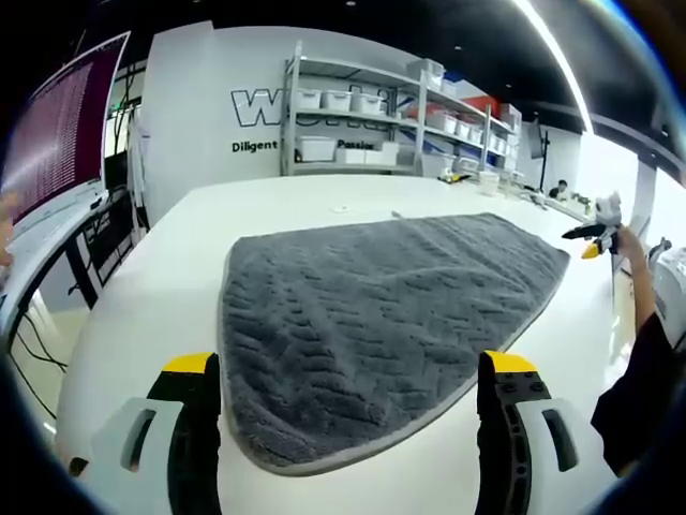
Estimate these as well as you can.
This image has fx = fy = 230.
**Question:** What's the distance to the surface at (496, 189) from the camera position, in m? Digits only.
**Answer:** 1.024

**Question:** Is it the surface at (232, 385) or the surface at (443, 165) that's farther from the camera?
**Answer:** surface at (443, 165)

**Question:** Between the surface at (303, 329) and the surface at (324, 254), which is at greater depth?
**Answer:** surface at (324, 254)

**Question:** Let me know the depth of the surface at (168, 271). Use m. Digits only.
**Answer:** 0.253

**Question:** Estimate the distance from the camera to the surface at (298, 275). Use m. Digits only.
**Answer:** 0.266

